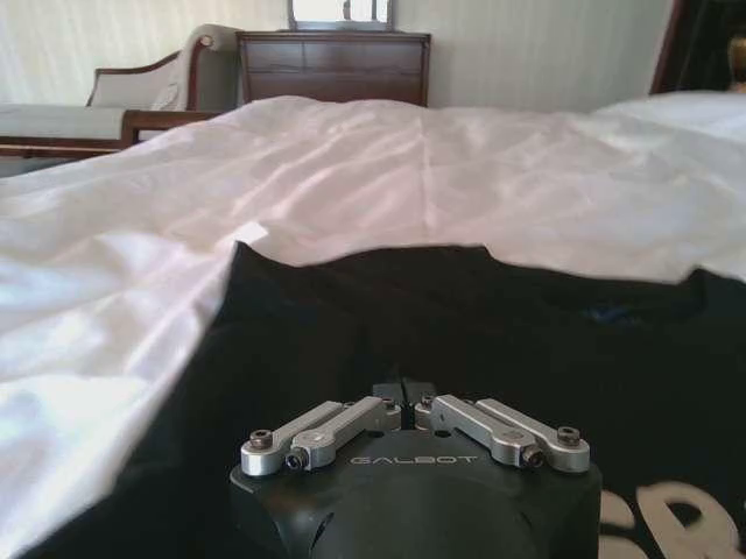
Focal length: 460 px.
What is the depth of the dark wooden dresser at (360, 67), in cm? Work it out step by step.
Physical span: about 108.9 cm
Opposite edges: (242, 65), (428, 69)
Apparent span = sqrt((428 - 242)^2 + (69 - 65)^2) = 186 px
Depth = focal length * physical span / apparent span = 460 * 108.9 / 186 = 269.3 cm
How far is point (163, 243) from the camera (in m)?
0.382
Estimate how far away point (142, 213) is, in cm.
45.0
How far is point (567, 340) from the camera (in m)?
0.263
